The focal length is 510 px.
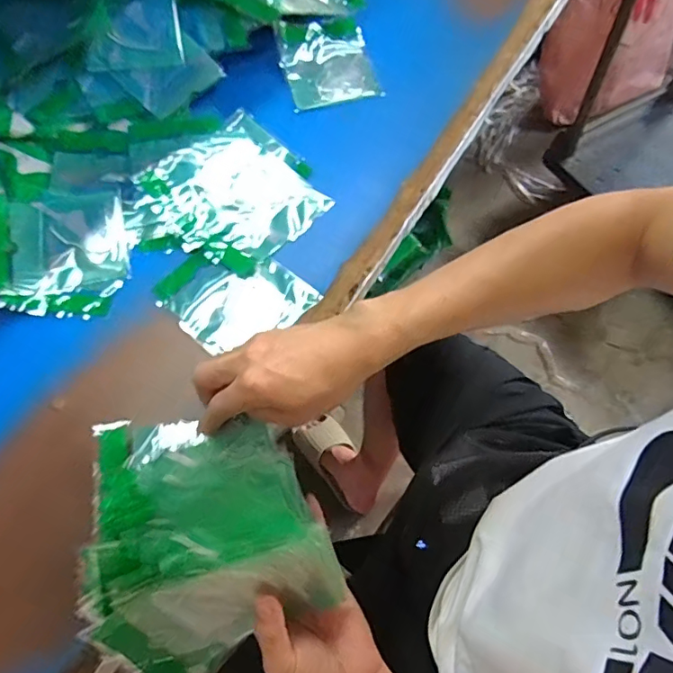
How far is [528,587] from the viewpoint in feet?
1.287

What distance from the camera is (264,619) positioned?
356mm

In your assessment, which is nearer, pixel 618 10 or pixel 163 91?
pixel 163 91

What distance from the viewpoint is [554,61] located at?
139.7 cm

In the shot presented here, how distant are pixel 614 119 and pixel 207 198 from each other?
1237mm

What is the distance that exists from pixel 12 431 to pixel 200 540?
215 mm

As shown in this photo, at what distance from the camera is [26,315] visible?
0.481 metres

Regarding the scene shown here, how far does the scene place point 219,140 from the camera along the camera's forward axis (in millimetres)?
562

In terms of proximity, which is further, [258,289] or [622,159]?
[622,159]

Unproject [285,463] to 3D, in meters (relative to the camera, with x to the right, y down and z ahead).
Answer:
(-0.041, 0.103, 0.412)

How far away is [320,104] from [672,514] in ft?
1.721

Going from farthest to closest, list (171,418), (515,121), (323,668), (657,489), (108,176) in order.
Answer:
(515,121) → (108,176) → (171,418) → (323,668) → (657,489)

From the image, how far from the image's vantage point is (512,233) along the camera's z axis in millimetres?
397

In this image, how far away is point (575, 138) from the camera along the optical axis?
1.292 metres

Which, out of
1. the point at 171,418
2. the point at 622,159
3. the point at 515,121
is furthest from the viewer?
the point at 515,121

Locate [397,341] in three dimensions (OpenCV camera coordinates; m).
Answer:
(0.044, 0.003, 0.371)

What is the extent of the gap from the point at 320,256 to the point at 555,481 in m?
0.296

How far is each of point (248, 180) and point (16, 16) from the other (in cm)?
37.3

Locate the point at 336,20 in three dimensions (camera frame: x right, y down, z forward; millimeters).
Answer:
(0, -405, 647)

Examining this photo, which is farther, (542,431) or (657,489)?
(542,431)

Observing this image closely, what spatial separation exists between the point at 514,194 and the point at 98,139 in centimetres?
117.3

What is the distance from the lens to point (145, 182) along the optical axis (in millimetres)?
529

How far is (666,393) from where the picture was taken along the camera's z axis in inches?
46.86
